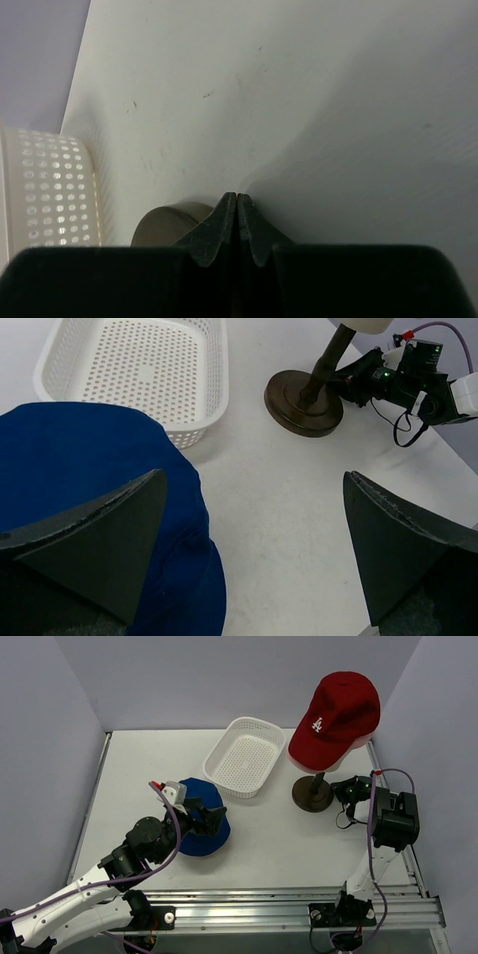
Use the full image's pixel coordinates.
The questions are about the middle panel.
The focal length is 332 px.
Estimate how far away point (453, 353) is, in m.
0.717
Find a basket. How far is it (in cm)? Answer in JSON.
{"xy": [212, 359], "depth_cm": 57.8}
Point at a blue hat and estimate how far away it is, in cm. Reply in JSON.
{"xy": [84, 451], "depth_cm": 19.7}
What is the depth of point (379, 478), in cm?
58.8
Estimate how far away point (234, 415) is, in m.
0.567
